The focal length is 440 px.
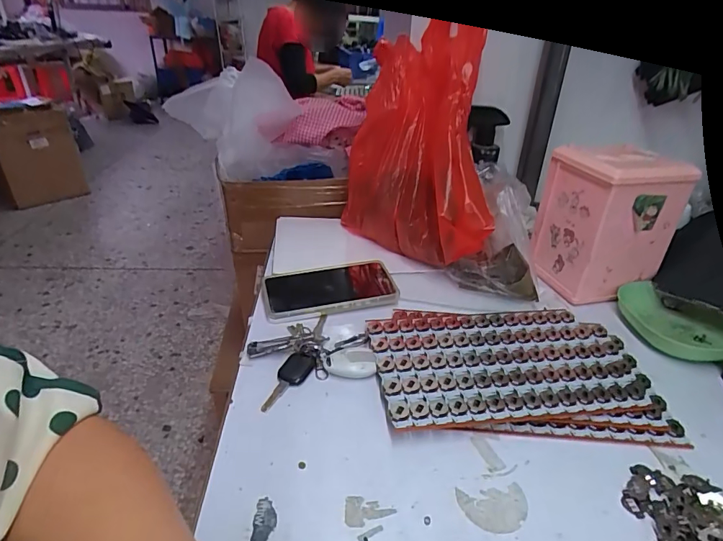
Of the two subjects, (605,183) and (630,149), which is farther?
(630,149)

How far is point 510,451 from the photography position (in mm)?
382

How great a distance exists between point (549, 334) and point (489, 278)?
0.324ft

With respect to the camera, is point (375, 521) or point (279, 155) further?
point (279, 155)

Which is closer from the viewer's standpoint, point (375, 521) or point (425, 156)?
point (375, 521)

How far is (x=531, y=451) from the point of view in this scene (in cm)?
38.4

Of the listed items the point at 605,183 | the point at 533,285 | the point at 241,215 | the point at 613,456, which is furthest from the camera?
the point at 241,215

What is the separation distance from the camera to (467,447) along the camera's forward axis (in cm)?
38.3

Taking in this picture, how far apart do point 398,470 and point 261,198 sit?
1.756ft

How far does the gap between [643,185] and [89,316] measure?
6.245 feet

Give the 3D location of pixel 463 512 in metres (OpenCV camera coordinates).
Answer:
(0.077, 0.183, 0.333)

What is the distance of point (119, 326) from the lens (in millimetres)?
1719

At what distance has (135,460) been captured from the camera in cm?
26.4

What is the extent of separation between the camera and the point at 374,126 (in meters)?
0.568

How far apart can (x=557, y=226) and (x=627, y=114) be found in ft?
0.803

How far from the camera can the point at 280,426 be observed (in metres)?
0.393

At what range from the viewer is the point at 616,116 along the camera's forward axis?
66.1 centimetres

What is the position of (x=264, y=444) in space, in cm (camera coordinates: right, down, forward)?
(-8.3, 14.9, 37.6)

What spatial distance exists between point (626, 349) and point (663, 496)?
0.186 meters

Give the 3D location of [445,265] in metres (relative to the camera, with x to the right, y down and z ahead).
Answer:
(0.112, -0.006, 0.585)

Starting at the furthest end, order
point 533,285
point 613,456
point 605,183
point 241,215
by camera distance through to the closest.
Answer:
point 241,215, point 533,285, point 605,183, point 613,456

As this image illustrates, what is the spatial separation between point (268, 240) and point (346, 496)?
539 mm

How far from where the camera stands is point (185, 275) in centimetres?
203.2
